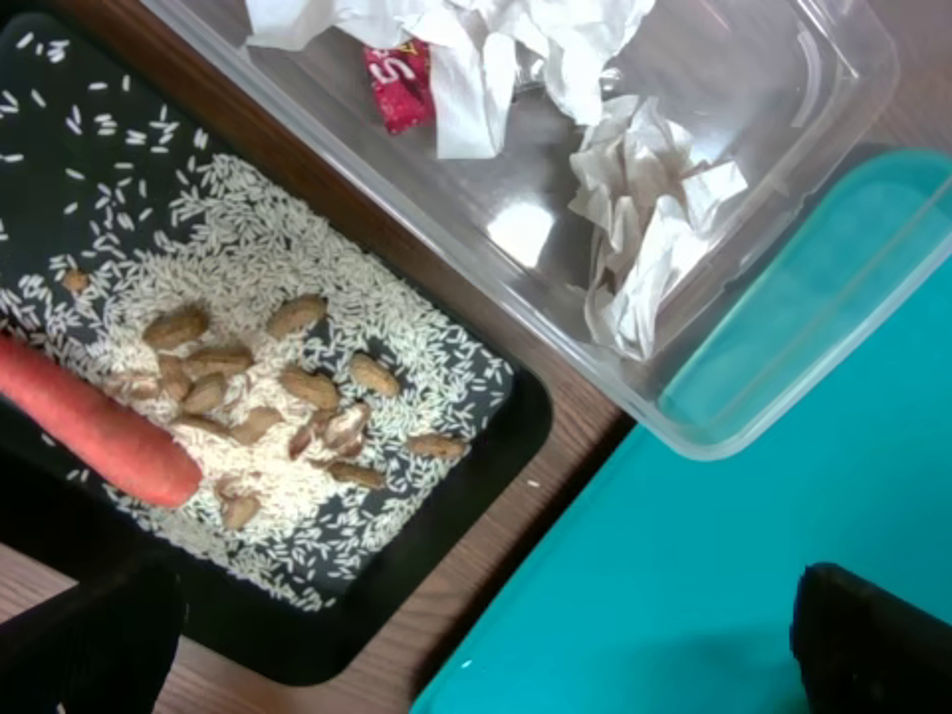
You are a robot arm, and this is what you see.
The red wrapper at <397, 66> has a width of 2.0 cm.
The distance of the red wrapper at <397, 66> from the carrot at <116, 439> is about 18.9 cm.
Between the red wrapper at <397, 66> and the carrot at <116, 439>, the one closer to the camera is the red wrapper.
